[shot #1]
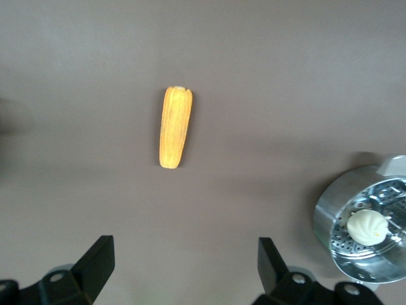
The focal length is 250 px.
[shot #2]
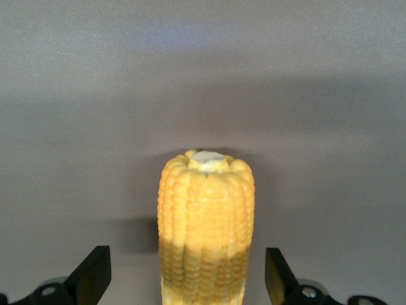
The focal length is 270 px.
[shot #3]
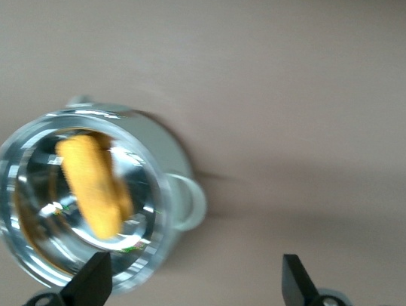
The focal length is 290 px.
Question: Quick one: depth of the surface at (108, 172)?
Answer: ~43.0 cm

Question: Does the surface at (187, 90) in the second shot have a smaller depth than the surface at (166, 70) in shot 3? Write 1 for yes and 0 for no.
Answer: 1

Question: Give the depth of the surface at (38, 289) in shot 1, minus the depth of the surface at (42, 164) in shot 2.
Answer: -6.4 cm

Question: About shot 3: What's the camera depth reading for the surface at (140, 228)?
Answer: ~44.1 cm

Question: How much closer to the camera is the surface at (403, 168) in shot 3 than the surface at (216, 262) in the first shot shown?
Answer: 15.7 cm

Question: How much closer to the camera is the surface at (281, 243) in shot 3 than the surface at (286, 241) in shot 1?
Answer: 10.1 cm

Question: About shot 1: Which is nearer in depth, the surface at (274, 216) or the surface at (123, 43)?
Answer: the surface at (123, 43)

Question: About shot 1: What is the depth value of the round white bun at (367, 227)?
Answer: ~52.7 cm

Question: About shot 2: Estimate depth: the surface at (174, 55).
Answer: ~14.3 cm

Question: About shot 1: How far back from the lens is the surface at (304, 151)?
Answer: ~51.2 cm

